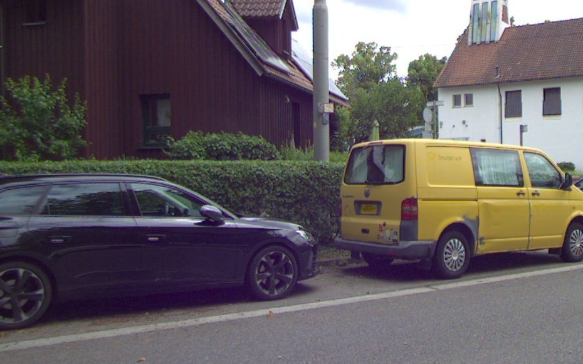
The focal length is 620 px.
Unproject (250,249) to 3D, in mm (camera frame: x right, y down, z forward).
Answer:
(-458, 742, 7267)

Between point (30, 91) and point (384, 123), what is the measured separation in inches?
453

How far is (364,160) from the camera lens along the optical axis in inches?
384

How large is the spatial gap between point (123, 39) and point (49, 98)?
3.29 meters

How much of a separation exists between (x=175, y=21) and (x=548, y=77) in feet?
133

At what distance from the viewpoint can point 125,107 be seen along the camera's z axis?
16.9 m

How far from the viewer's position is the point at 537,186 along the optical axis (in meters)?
9.76

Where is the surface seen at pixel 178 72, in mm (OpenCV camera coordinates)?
(-2870, -2717, 16331)

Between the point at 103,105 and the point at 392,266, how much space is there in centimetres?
1001

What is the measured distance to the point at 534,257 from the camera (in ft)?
33.4

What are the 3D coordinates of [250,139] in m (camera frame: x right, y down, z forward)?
(-0.98, -1.01, 15.28)

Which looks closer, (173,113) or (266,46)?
(173,113)

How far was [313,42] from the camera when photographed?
12542mm

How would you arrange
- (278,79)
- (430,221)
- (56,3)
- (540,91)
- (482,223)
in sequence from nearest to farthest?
(430,221)
(482,223)
(56,3)
(278,79)
(540,91)

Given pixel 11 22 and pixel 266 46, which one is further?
pixel 266 46

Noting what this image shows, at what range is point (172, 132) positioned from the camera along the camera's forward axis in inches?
648

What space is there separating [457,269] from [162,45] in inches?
416

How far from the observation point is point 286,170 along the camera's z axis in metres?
10.3

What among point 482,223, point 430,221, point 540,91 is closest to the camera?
point 430,221

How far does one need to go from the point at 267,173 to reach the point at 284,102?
7.94m

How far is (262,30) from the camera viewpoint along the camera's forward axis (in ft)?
61.6

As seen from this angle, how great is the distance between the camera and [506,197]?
9.24m

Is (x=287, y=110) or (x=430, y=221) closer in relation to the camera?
(x=430, y=221)
